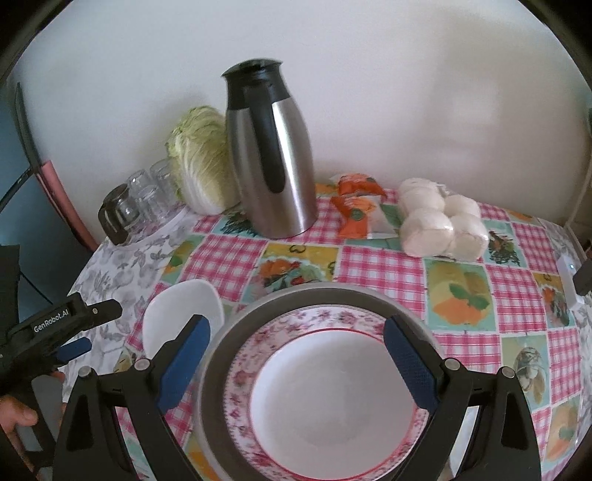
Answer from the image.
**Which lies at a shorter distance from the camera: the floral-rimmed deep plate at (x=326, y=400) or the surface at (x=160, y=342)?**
the floral-rimmed deep plate at (x=326, y=400)

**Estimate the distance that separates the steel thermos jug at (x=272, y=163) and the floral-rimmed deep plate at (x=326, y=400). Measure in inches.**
9.6 in

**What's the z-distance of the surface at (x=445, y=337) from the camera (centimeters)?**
22.1 cm

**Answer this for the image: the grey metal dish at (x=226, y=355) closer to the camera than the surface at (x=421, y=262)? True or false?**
true

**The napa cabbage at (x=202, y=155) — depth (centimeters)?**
31.7 cm

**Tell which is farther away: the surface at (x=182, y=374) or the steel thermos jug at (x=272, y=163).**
the steel thermos jug at (x=272, y=163)

